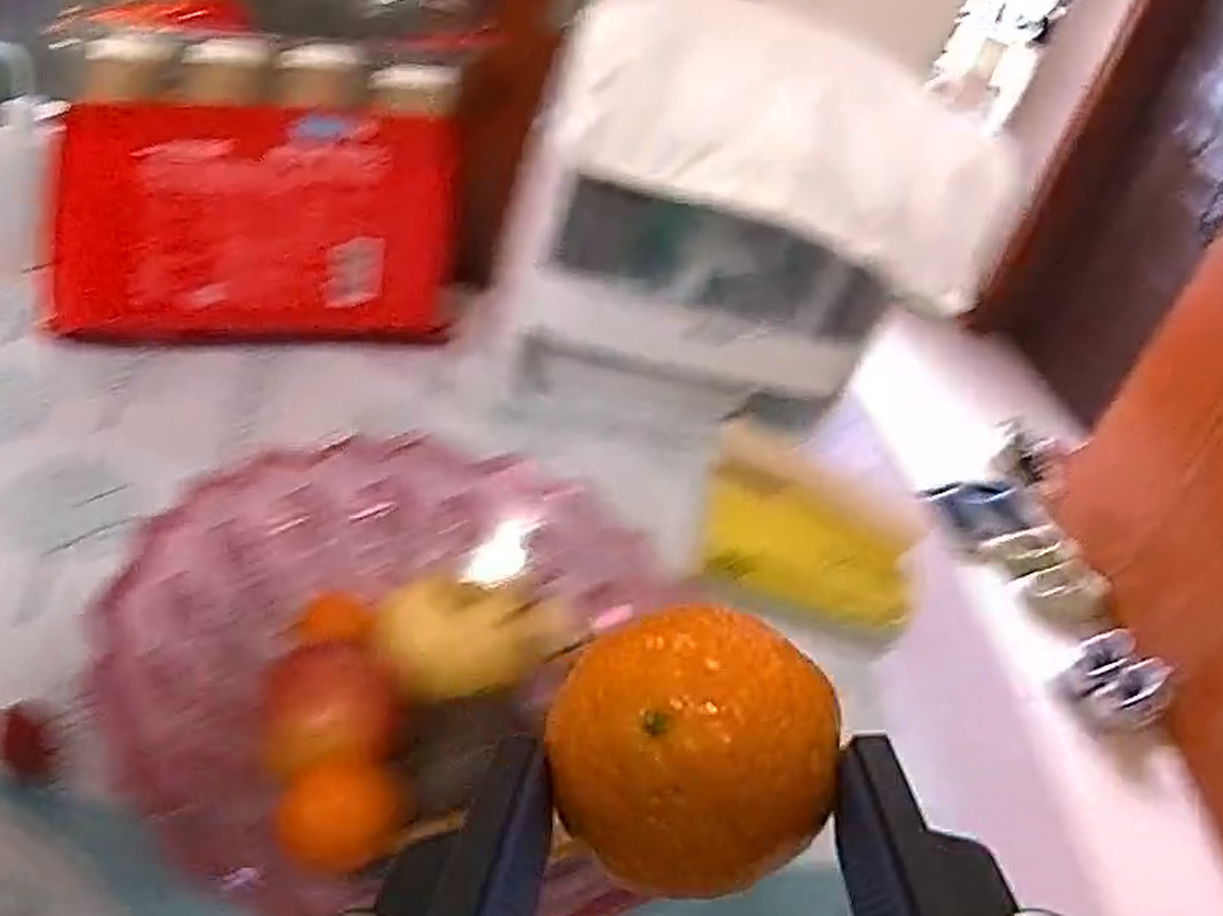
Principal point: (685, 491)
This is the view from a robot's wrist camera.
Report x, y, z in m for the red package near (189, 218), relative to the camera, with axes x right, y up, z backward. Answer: [-0.319, 0.191, -0.502]
